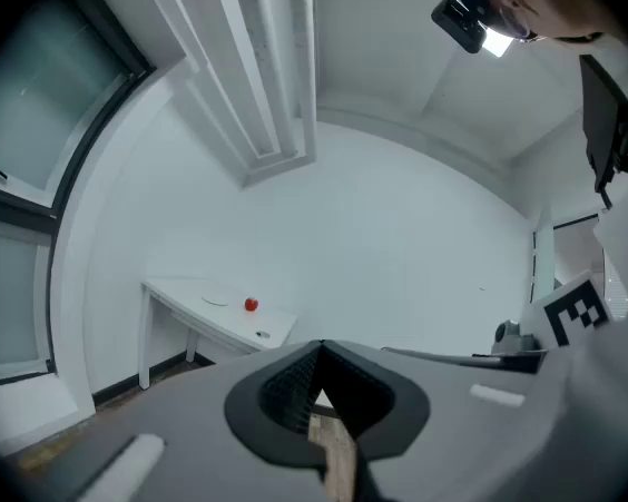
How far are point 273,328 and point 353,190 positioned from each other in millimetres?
1145

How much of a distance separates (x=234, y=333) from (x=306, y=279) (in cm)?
67.5

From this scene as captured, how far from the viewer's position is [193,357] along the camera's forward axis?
1.04 meters

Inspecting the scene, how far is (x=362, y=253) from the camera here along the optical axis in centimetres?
120.4

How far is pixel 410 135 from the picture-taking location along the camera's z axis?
1.51 metres

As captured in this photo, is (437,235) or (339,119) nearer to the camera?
(437,235)

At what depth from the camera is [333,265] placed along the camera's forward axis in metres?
1.20

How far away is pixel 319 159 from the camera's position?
4.511 ft

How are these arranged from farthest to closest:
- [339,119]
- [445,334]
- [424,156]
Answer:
1. [339,119]
2. [424,156]
3. [445,334]

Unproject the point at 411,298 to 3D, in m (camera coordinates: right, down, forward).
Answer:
(0.734, 0.357, 1.115)

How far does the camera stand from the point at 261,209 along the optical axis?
4.320ft

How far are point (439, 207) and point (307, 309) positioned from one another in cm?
140.9

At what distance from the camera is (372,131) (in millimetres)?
1543

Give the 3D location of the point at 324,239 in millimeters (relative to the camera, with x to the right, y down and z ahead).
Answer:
(78, -84, 1241)

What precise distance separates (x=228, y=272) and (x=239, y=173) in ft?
2.61

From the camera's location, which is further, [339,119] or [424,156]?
[339,119]

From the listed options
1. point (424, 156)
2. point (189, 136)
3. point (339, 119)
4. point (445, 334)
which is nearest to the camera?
point (189, 136)

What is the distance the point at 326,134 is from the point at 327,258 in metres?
1.19

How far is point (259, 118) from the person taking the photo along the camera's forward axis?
3.450ft

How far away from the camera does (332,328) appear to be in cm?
111.8

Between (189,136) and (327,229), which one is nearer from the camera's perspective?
(189,136)

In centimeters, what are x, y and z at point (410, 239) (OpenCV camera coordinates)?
(75.5, -9.6, 120.2)

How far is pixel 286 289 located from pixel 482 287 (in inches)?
67.92
